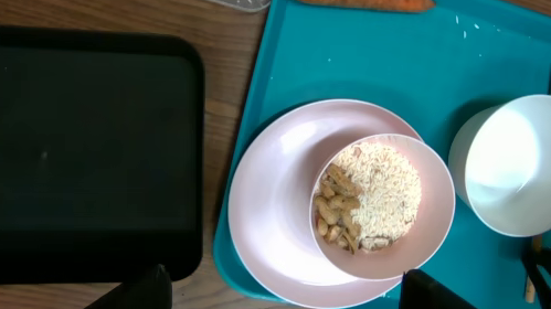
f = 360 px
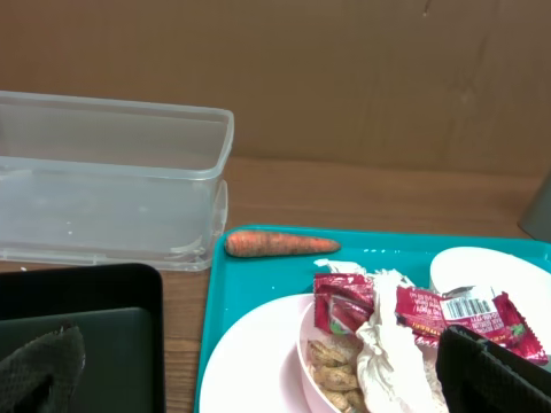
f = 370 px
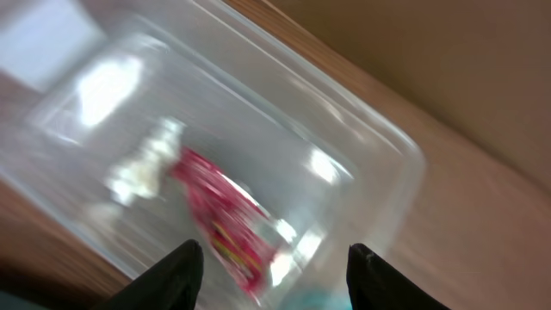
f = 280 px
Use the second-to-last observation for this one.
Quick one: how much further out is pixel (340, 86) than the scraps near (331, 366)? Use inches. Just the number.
12.5
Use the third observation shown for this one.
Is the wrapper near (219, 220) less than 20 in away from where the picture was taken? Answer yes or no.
yes
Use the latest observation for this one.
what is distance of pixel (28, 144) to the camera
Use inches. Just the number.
10.7
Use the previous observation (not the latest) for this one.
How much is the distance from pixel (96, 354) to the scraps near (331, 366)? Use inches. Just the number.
6.7
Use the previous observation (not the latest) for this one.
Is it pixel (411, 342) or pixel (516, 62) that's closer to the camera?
pixel (411, 342)
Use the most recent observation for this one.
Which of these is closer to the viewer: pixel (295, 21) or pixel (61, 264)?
pixel (61, 264)
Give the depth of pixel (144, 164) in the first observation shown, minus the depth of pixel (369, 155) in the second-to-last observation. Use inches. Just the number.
-12.8
